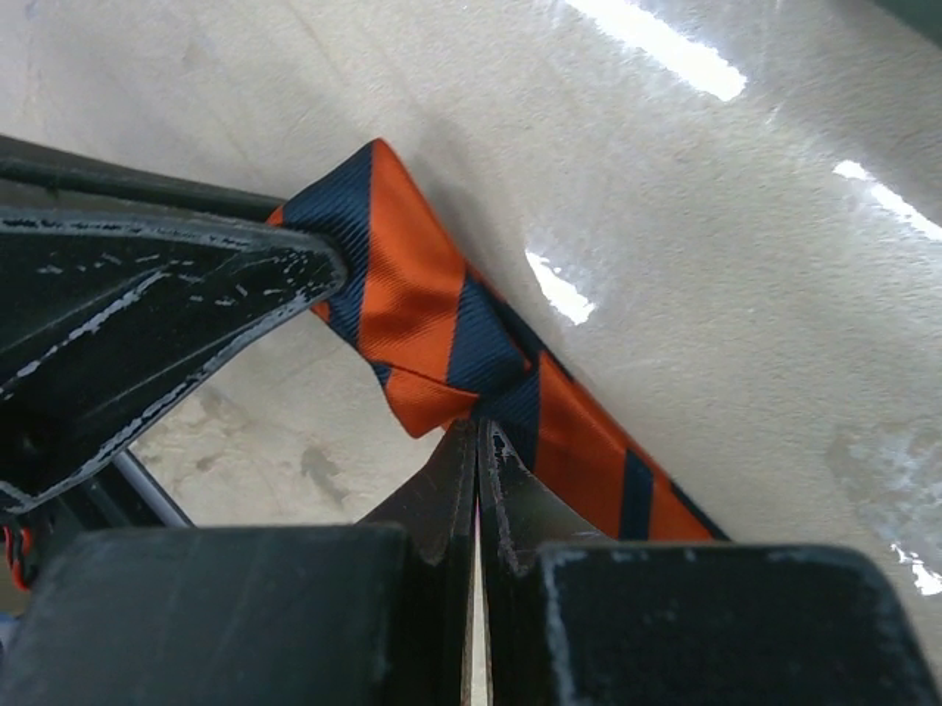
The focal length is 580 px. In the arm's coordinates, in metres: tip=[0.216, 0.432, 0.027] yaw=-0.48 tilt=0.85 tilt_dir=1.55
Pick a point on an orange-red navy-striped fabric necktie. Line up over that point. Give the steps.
Orange-red navy-striped fabric necktie: pixel (452, 353)
Spot straight below the gripper: (500, 420)
Gap right in the image ≈ -0.001 m
Gap up in the image ≈ 0.021 m
Image right, in the arm's axes = (cos(yaw), sin(yaw)) = (cos(-0.48), sin(-0.48)) = (0.887, -0.462)
Image up, in the arm's axes = (-sin(yaw), cos(yaw)) = (0.462, 0.887)
Move = gap right × image right + gap up × image up = -0.001 × (0.887, -0.462) + 0.021 × (0.462, 0.887) = (0.009, 0.019) m
New position = tip + move = (0.216, 0.432) + (0.009, 0.019) = (0.225, 0.451) m
Length of the move = √(0.009² + 0.019²) = 0.021 m
Lined up before the move (within 0.02 m)? 0.021 ≥ 0.02, so no
